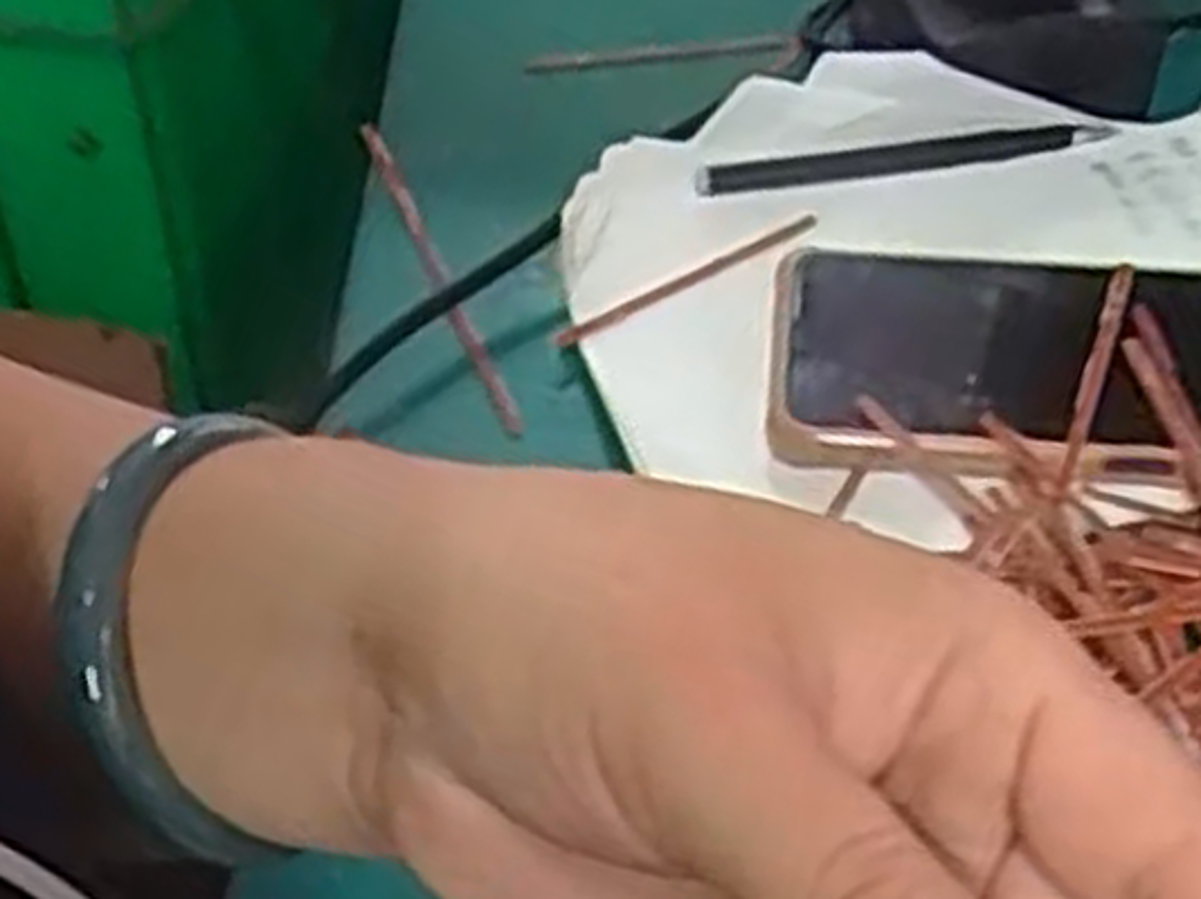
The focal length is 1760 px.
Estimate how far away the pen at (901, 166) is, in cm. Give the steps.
Opposite edges: (696, 185), (1104, 134)
Actual size parallel to the image plane: about 12.2 cm
Size in the image = sqrt((1104 - 696)^2 + (185 - 134)^2) = 411 px
Distance = focal length * actual size / size in the image = 1760 * 12.2 / 411 = 52.2 cm
